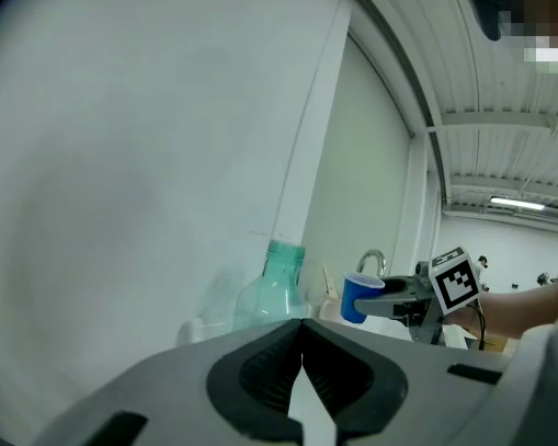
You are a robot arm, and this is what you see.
Which object lies further away from the lens, pixel (339, 189) or pixel (386, 244)?
(1) pixel (386, 244)
(2) pixel (339, 189)
Answer: 1
Now determine: pixel (159, 193) or pixel (228, 279), which is farther from the camera?
(1) pixel (159, 193)
(2) pixel (228, 279)
Answer: 2
Tell me the distance from the viewpoint to pixel (430, 170).
(1) 1337.3 centimetres
(2) 199.1 centimetres
(3) 375.6 centimetres
(4) 708.8 centimetres
Answer: 2
depth of pixel (171, 160)
(1) 48.8 centimetres
(2) 25.7 centimetres
Answer: 2
What is the distance between the camera and pixel (180, 176)?
(1) 26.9 centimetres
(2) 39.9 centimetres
Answer: 1
How far apart, point to point, are pixel (386, 244) and pixel (430, 170)?
(1) 47.9 centimetres
(2) 200.7 centimetres
(3) 98.1 centimetres
(4) 410.7 centimetres
Answer: 2
How much distance lies between pixel (228, 279) and pixel (339, 189), point to point?
(1) 13.3 centimetres
(2) 21.9 centimetres
(3) 36.2 centimetres
(4) 59.8 centimetres
Answer: 4
